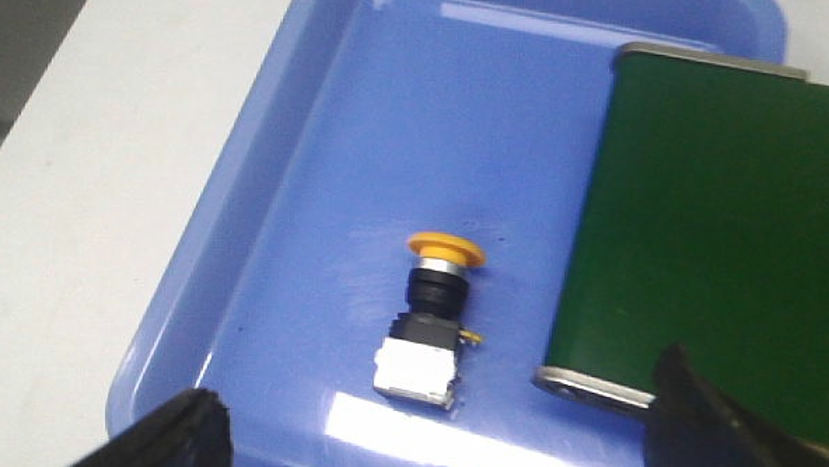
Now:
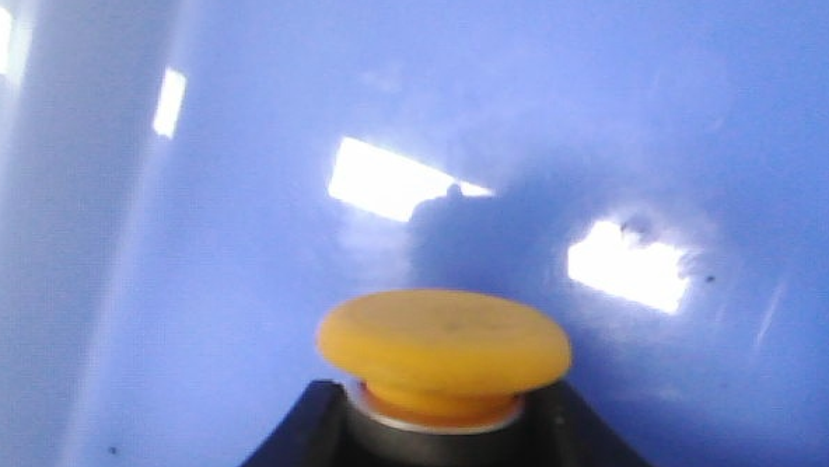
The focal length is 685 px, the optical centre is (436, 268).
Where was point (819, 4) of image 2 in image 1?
[539, 141]
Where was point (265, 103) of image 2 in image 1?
[324, 184]
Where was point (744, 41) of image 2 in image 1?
[513, 154]
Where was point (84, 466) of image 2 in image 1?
[227, 341]
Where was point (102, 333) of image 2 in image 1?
[244, 278]
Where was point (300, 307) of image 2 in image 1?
[334, 263]
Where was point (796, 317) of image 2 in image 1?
[544, 253]
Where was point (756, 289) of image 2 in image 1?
[527, 243]
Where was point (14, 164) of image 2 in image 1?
[229, 193]
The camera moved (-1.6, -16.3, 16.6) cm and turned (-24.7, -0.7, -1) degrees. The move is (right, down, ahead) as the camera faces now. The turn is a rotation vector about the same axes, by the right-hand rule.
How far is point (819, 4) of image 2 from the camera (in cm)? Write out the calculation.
In image 1: (539, 141)
Lens distortion: small
Corrected for the turn = (539, 141) rotated by (24.7, 0.7, 1) degrees = (575, -213)
Disparity in x = 575 - 819 = -244 px
Pixels from centre = 575 - 436 = 139 px
Depth = (focal length * move right - pixels from centre * move ahead) / disparity = (685 * (-1.6) - 139 * 16.6) / (-244) = (-1096 - 2307.4) / (-244) = -3403.4 / (-244) = 13.9 cm
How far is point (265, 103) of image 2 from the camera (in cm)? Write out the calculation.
In image 1: (324, 184)
Lens distortion: small
Corrected for the turn = (324, 184) rotated by (24.7, 0.7, 1) degrees = (319, -157)
Disparity in y = -157 - 103 = -260 px
Pixels from centre = -157 - 268 = -425 px
Depth = (focal length * move down - pixels from centre * move ahead) / disparity = (685 * (-16.3) - (-425) * 16.6) / (-260) = (-11165.5 - (-7055)) / (-260) = -4110.5 / (-260) = 15.8 cm
